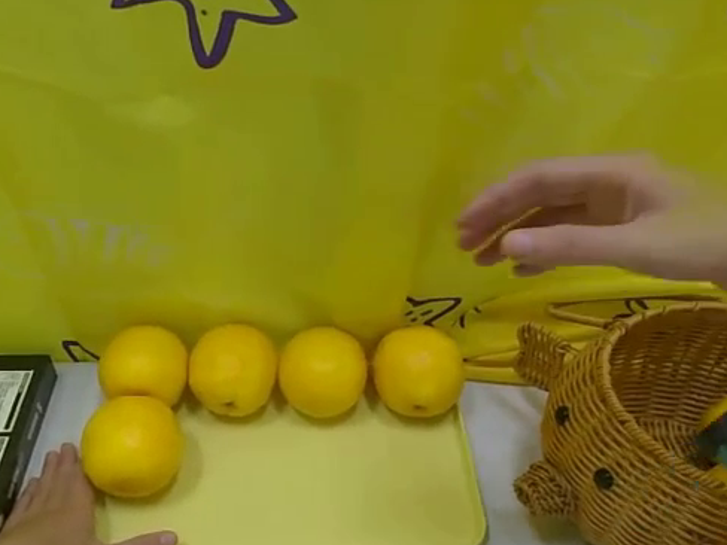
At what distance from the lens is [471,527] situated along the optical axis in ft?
1.67

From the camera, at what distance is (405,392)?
1.896 ft

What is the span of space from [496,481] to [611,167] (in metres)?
0.32

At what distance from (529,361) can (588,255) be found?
0.29 meters

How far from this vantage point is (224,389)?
22.37 inches

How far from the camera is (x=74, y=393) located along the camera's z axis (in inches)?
24.39

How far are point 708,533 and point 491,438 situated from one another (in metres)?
0.20

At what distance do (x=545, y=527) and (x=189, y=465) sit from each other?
0.29m

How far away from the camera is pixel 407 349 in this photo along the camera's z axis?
1.952 feet

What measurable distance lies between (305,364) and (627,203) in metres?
0.33

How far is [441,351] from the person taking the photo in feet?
1.98

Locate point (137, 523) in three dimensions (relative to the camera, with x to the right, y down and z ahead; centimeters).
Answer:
(-17.2, 21.1, 50.0)

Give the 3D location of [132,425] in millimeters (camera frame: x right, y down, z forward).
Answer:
(-173, 125, 504)

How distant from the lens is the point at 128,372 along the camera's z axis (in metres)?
0.57

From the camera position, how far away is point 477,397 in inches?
24.99

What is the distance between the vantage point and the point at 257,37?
1.412 feet

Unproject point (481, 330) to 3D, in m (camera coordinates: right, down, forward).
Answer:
(0.108, 0.060, 0.657)
